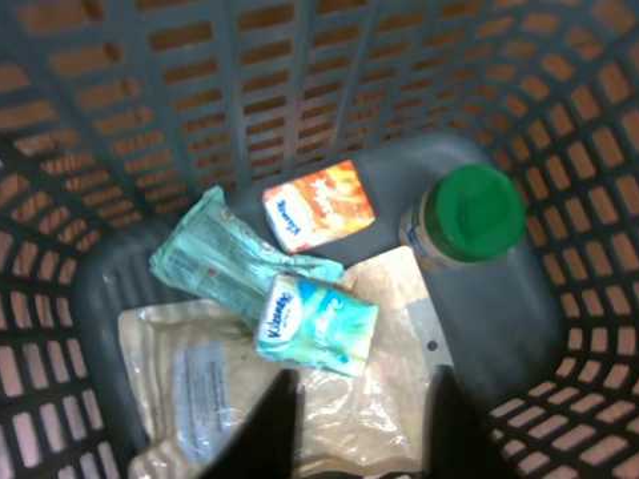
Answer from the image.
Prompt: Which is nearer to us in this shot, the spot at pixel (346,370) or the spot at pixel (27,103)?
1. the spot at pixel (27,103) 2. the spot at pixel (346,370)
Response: 1.

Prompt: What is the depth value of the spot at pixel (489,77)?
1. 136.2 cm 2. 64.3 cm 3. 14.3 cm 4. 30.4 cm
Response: 4.

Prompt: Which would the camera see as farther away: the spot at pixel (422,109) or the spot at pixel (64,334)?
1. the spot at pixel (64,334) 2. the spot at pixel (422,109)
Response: 2.

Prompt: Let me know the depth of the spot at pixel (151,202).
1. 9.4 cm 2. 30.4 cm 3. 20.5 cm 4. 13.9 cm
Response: 2.

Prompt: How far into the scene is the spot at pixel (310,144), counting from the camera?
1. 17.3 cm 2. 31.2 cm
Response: 2.

